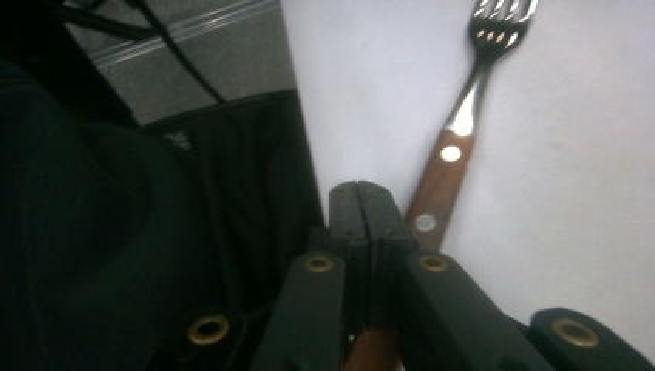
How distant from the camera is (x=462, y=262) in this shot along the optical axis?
112 mm

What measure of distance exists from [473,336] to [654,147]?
0.381 ft

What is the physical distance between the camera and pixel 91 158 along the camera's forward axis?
0.18m

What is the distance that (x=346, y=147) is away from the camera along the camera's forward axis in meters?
0.14

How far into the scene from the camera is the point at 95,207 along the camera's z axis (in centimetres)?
16.8

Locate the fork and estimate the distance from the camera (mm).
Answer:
[456,132], 130 mm

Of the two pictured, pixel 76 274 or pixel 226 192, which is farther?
pixel 226 192

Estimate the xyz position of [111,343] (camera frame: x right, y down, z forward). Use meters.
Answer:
(-0.092, 0.068, 0.142)

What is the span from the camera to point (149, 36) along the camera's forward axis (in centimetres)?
122.4

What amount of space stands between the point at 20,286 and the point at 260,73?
974 mm

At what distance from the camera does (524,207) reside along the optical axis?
0.377 feet

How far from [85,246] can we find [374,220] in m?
0.14

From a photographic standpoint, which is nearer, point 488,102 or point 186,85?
point 488,102

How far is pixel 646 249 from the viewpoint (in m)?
0.10

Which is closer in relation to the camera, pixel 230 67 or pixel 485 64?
pixel 485 64

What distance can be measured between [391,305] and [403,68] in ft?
0.35

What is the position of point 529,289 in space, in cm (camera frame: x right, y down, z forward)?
(6.4, 3.3, 10.5)

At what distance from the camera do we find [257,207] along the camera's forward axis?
19.7cm
